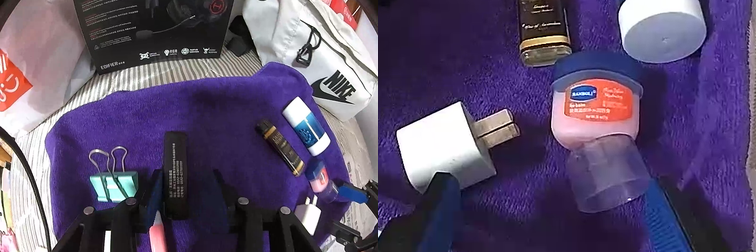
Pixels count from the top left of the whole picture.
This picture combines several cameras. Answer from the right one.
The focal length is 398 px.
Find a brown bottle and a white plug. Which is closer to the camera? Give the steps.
Brown bottle: at (541, 4), depth ~ 18.6 cm
White plug: at (449, 153), depth ~ 13.4 cm
Depths: 13.4 < 18.6
Closer to the camera: white plug
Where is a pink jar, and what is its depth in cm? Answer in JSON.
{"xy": [595, 108], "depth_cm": 14.4}
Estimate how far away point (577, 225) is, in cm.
14.0
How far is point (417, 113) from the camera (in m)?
0.176
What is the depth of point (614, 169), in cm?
12.9
